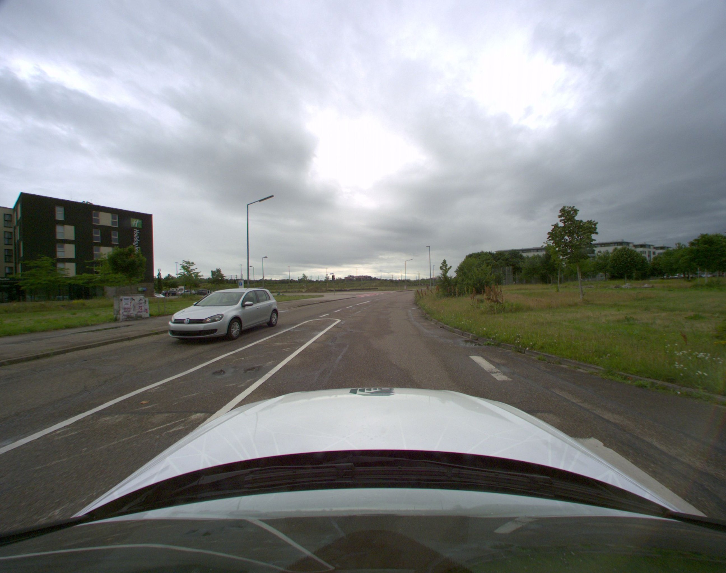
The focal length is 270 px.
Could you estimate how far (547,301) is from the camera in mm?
13627

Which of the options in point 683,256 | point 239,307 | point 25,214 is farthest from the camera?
point 25,214

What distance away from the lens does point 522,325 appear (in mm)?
8211

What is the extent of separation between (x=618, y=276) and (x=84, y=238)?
121 metres

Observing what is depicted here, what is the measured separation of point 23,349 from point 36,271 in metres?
49.1

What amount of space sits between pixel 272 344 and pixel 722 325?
9040 millimetres

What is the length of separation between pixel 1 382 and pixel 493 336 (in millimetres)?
9477

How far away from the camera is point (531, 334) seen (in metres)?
6.59

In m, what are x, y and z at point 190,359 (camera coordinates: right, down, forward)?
(-3.66, 1.53, 5.60)

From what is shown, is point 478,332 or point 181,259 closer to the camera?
point 478,332

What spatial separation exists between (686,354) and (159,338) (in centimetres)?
1149

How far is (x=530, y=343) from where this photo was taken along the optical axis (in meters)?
6.02

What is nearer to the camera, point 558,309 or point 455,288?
point 558,309

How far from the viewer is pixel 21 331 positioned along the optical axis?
8.74 m

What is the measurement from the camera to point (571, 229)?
16.7 meters

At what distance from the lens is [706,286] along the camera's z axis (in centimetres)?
2558

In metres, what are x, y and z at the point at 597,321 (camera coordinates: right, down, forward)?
(6.84, 1.09, 8.09)

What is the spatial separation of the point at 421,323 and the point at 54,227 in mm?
61506

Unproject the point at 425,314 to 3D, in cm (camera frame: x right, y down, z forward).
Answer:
(281, 146, 1342)

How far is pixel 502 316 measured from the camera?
1002 cm

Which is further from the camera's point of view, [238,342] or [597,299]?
[597,299]

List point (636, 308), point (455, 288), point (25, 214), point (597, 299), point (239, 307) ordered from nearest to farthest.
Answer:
point (239, 307) < point (636, 308) < point (597, 299) < point (455, 288) < point (25, 214)

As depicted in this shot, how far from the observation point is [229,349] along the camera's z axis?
6.47 meters
